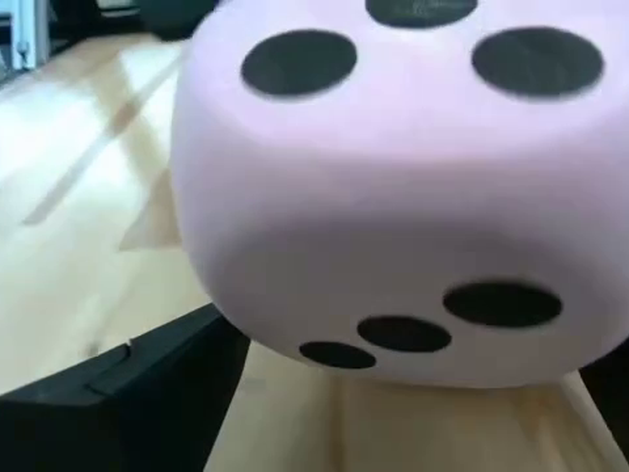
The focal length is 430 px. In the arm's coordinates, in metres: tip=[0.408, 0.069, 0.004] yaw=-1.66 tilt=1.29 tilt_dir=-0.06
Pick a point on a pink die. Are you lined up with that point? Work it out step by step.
Pink die: pixel (433, 150)
Going straight down, the gripper lands at: (414, 357)
Error right in the picture ~ 0.003 m
Error up in the picture ~ -0.029 m (measured in the arm's xy plane; from this camera angle, the point appears above the landing spot)
Picture right, in the arm's axes = (cos(yaw), sin(yaw)) = (cos(-1.66), sin(-1.66)) = (-0.089, -0.996)
Picture up, in the arm's axes = (-sin(yaw), cos(yaw)) = (0.996, -0.089)
Move = error right * picture right + error up * picture up = 0.003 * (-0.089, -0.996) + (-0.029) * (0.996, -0.089) = (-0.029, 0.000) m
Goal = tip + move = (0.408, 0.069) + (-0.029, 0.000) = (0.379, 0.069) m
Distance to move = sqrt((-0.029)**2 + 0.000**2) = 0.029 m
Lined up (within 0.02 m)? 0.029 >= 0.02, so no
